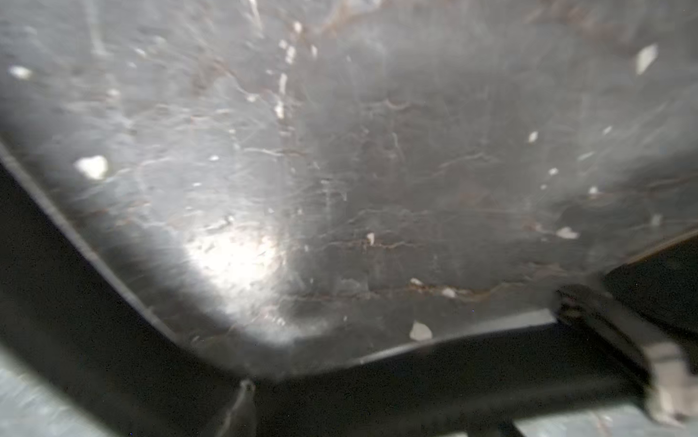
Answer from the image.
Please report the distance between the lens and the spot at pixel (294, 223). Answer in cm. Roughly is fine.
10 centimeters
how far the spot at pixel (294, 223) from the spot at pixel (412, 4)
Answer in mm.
64 millimeters
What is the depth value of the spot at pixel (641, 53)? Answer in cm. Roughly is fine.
8 centimeters
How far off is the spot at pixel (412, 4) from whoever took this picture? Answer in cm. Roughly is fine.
8 centimeters
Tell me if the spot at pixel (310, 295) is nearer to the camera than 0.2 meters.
Yes
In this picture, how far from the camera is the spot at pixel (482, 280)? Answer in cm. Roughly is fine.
10 centimeters
